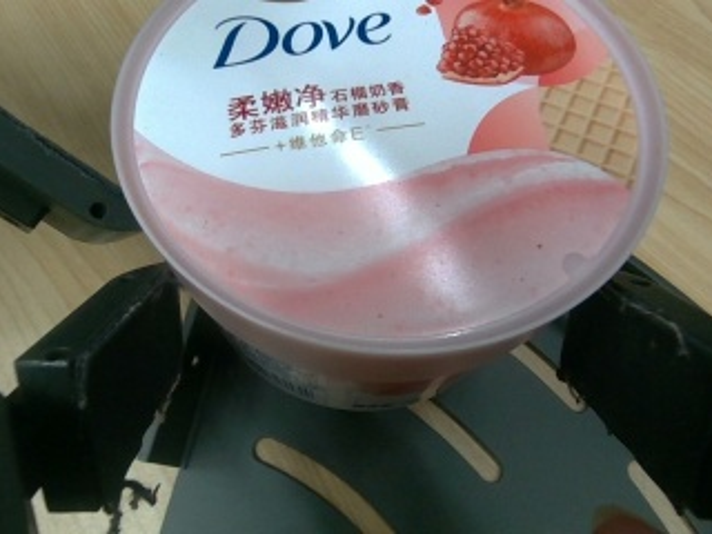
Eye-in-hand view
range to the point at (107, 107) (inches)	8.8
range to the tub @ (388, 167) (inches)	2.8
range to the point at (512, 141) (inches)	2.9
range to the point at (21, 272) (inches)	7.3
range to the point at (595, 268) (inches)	2.7
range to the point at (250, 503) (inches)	6.0
